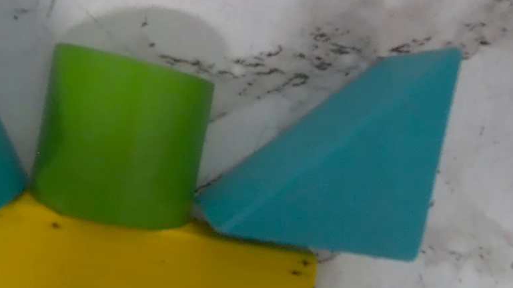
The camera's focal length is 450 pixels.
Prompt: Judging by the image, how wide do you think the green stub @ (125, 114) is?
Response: around 3.2 centimetres

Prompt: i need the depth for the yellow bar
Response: around 8.4 centimetres

